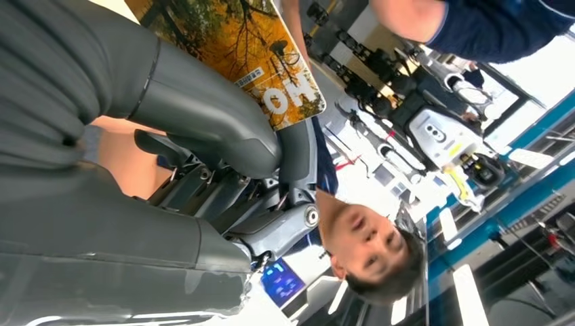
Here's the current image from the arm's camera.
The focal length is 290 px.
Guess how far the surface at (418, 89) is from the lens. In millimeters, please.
About 2135 mm.
